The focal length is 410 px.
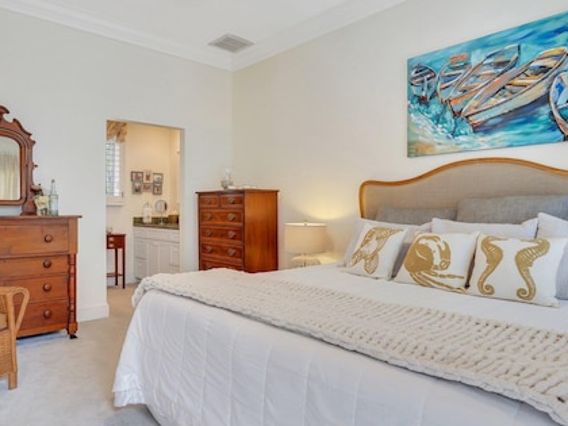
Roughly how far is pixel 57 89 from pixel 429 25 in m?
3.19

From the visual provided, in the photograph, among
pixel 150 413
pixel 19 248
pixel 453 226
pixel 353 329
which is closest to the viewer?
pixel 353 329

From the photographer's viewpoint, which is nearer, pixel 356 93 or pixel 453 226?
pixel 453 226

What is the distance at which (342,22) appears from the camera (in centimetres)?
375

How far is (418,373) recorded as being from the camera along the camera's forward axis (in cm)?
108

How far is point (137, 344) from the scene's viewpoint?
2.05 m

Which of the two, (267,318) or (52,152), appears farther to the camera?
(52,152)

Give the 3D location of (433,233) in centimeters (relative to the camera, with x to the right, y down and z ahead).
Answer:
(88, 12, 250)

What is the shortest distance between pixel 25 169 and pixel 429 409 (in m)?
3.62

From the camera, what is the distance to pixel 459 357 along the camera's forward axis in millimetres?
1104

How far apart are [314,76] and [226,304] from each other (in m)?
2.93

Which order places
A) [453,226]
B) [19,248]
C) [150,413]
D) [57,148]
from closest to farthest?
[150,413]
[453,226]
[19,248]
[57,148]

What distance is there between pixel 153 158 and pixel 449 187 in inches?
176

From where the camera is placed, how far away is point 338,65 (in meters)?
3.80

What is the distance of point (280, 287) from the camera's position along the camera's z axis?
2050 mm

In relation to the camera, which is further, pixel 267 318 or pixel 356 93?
pixel 356 93

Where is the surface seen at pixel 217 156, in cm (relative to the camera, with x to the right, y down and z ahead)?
(-80, -67, 486)

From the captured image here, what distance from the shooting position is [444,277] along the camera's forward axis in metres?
2.20

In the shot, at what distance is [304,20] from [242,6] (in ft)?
2.14

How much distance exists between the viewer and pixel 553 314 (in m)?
1.73

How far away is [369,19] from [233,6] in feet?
3.89

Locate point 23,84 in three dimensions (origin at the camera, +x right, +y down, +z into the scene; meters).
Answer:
(-2.26, -1.11, 3.44)

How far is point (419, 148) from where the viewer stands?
3228mm
